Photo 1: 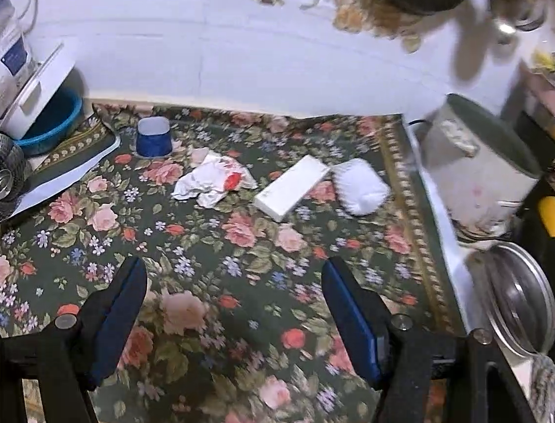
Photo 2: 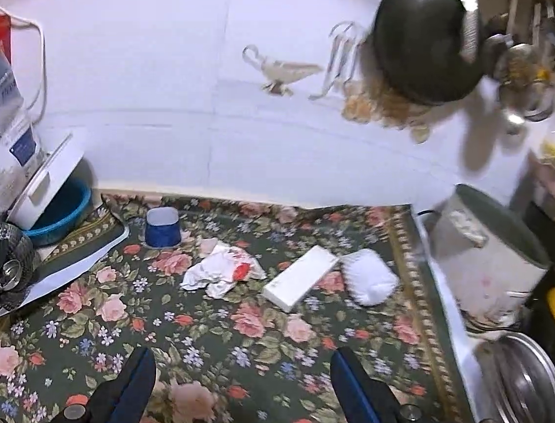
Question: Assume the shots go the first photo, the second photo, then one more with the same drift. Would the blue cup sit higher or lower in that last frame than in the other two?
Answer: lower

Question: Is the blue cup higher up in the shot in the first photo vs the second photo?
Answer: yes

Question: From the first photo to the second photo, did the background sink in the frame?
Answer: yes

